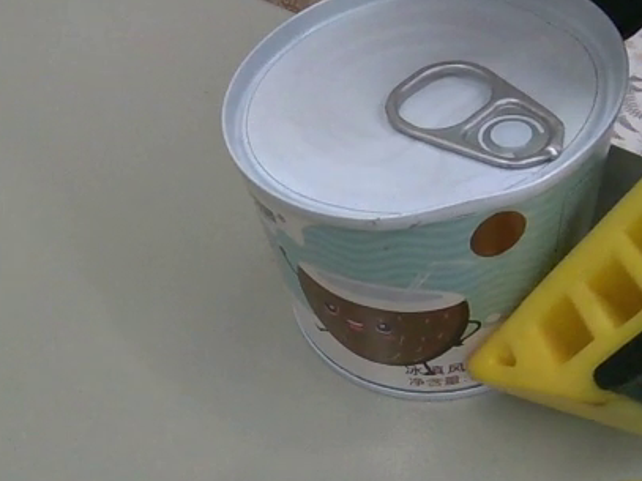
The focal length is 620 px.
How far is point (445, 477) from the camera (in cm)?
13.4
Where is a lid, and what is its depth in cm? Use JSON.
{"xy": [316, 136], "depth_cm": 10.9}
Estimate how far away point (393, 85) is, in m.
0.113
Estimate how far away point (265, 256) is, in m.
0.182
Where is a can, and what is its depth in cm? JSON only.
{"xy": [417, 128], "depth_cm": 10.5}
